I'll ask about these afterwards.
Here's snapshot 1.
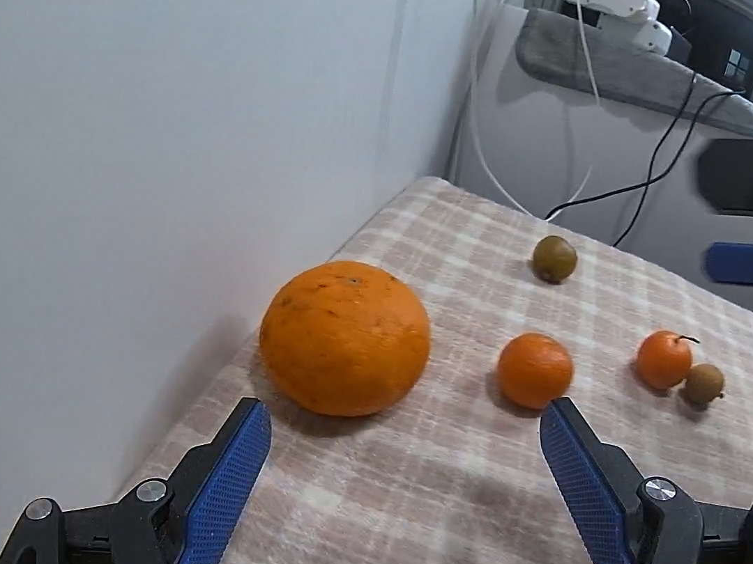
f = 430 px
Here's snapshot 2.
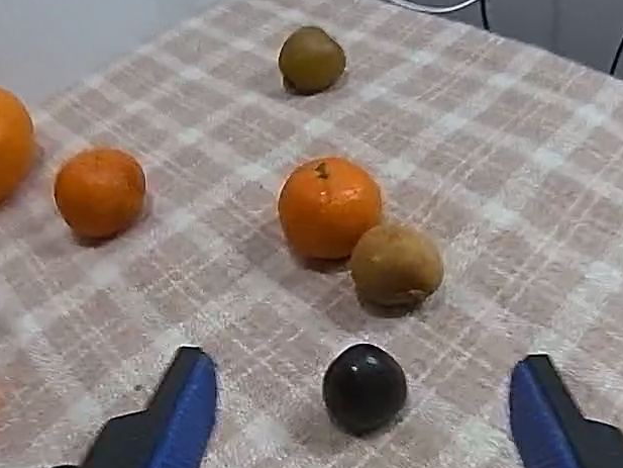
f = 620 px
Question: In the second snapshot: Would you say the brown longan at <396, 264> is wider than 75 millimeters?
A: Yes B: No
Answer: B

